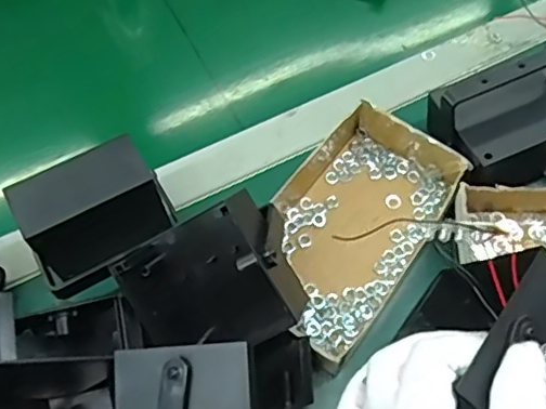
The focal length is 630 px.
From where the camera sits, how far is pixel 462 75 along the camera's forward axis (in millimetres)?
528

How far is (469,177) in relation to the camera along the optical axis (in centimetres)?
44.2

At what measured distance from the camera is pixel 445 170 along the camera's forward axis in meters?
0.460

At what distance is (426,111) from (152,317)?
0.264 metres

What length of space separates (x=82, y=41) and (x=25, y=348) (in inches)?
18.47

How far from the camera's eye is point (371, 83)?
20.65 inches

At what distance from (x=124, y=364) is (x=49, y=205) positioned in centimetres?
11.6

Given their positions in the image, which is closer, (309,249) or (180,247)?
(180,247)

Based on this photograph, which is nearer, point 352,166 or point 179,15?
point 352,166

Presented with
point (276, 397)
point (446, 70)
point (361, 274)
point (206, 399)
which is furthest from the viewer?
point (446, 70)

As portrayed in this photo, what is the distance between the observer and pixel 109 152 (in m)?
0.412

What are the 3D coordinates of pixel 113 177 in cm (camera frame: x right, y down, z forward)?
(-10.0, -1.7, 40.1)

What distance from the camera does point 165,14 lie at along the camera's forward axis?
797mm

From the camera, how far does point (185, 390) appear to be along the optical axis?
0.320 meters

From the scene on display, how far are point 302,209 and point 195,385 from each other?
185 mm

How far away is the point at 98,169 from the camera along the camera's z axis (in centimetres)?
40.5

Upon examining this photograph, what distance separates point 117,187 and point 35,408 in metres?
0.136

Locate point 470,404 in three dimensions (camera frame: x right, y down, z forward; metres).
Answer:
(0.080, 0.081, 0.251)

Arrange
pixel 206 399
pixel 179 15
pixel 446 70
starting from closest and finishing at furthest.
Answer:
1. pixel 206 399
2. pixel 446 70
3. pixel 179 15

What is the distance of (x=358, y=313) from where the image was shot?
1.402 ft

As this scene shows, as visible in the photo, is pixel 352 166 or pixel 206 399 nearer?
pixel 206 399

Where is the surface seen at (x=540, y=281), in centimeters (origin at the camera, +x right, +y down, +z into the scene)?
(12.0, 3.5, 27.6)

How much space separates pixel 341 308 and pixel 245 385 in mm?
136
